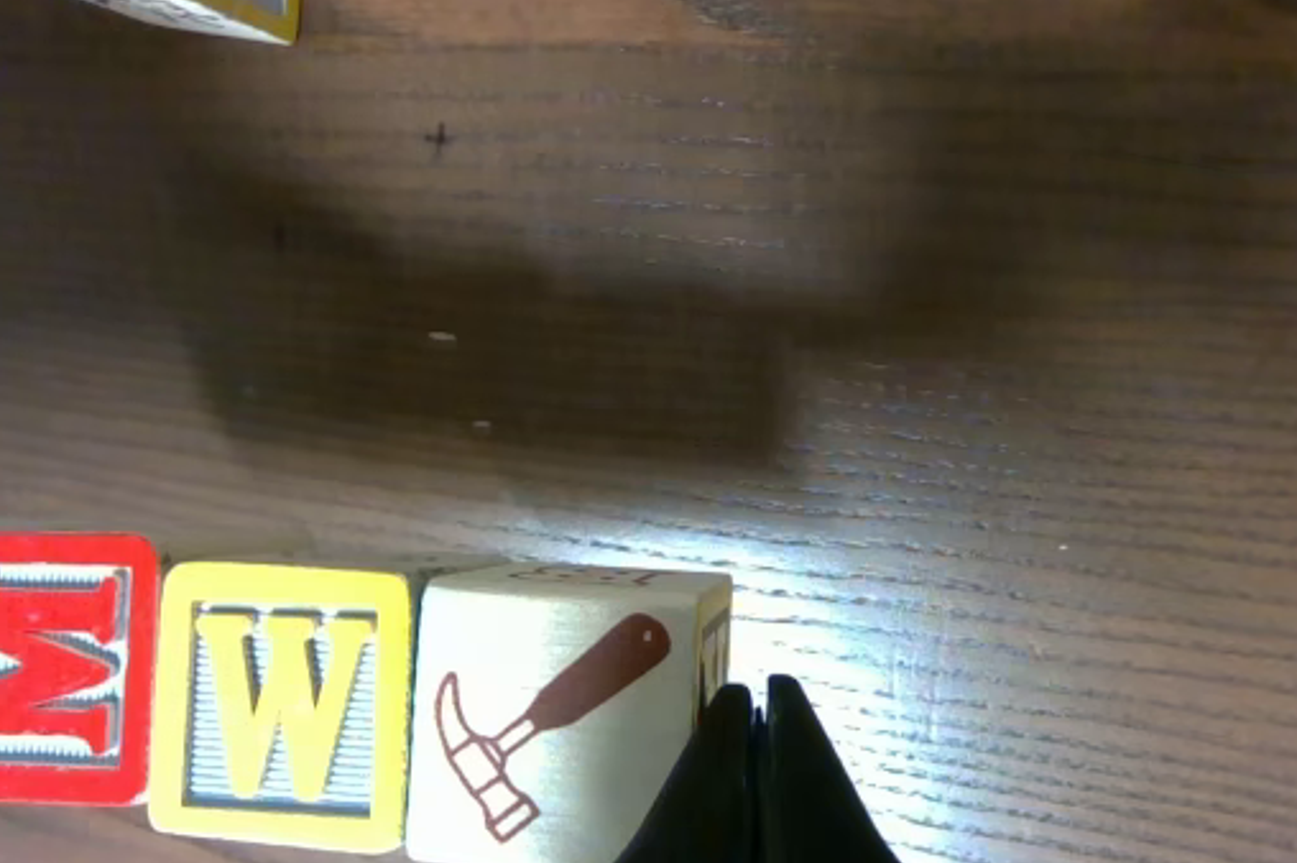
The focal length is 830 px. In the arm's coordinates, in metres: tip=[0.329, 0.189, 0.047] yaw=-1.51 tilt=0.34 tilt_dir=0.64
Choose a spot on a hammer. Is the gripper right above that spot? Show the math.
Hammer: at (621, 657)
Going straight down, the gripper lands at: (796, 595)
Error right in the image ~ -0.009 m
Error up in the image ~ 0.016 m, ignoring height (the point only appears below the landing spot because of the viewpoint)
Image right, in the arm's axes = (cos(yaw), sin(yaw)) = (cos(-1.51), sin(-1.51)) = (0.061, -0.998)
Image up, in the arm's axes = (-sin(yaw), cos(yaw)) = (0.998, 0.061)
Move = error right * image right + error up * image up = -0.009 * (0.061, -0.998) + 0.016 * (0.998, 0.061) = (0.015, 0.010) m
Target = tip + move = (0.329, 0.189) + (0.015, 0.010) = (0.344, 0.199) m
Distance to move = sqrt(0.015**2 + 0.010**2) = 0.018 m
Lined up (within 0.02 m)? 0.018 < 0.02, so yes
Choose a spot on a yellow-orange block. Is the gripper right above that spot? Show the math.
Yellow-orange block: at (279, 703)
Going straight down, the gripper lands at: (796, 595)
Error right in the image ~ -0.044 m
Error up in the image ~ 0.010 m, ignoring height (the point only appears below the landing spot because of the viewpoint)
Image right, in the arm's axes = (cos(yaw), sin(yaw)) = (cos(-1.51), sin(-1.51)) = (0.061, -0.998)
Image up, in the arm's axes = (-sin(yaw), cos(yaw)) = (0.998, 0.061)
Move = error right * image right + error up * image up = -0.044 * (0.061, -0.998) + 0.010 * (0.998, 0.061) = (0.007, 0.045) m
Target = tip + move = (0.329, 0.189) + (0.007, 0.045) = (0.336, 0.234) m
Distance to move = sqrt(0.007**2 + 0.045**2) = 0.046 m
Lined up (within 0.02 m)? 0.046 >= 0.02, so no
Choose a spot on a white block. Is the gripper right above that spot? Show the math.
White block: at (570, 654)
Going straight down, the gripper lands at: (796, 595)
Error right in the image ~ -0.014 m
Error up in the image ~ 0.016 m, ignoring height (the point only appears below the landing spot because of the viewpoint)
Image right, in the arm's axes = (cos(yaw), sin(yaw)) = (cos(-1.51), sin(-1.51)) = (0.061, -0.998)
Image up, in the arm's axes = (-sin(yaw), cos(yaw)) = (0.998, 0.061)
Move = error right * image right + error up * image up = -0.014 * (0.061, -0.998) + 0.016 * (0.998, 0.061) = (0.015, 0.015) m
Target = tip + move = (0.329, 0.189) + (0.015, 0.015) = (0.344, 0.204) m
Distance to move = sqrt(0.015**2 + 0.015**2) = 0.021 m
Lined up (within 0.02 m)? 0.021 >= 0.02, so no
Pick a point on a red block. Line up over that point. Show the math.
Red block: at (42, 598)
Going straight down, the gripper lands at: (796, 595)
Error right in the image ~ -0.075 m
Error up in the image ~ 0.019 m
Image right, in the arm's axes = (cos(yaw), sin(yaw)) = (cos(-1.51), sin(-1.51)) = (0.061, -0.998)
Image up, in the arm's axes = (-sin(yaw), cos(yaw)) = (0.998, 0.061)
Move = error right * image right + error up * image up = -0.075 * (0.061, -0.998) + 0.019 * (0.998, 0.061) = (0.014, 0.076) m
Target = tip + move = (0.329, 0.189) + (0.014, 0.076) = (0.343, 0.265) m
Distance to move = sqrt(0.014**2 + 0.076**2) = 0.077 m
Lined up to begin with (within 0.02 m)? 0.077 >= 0.02, so no
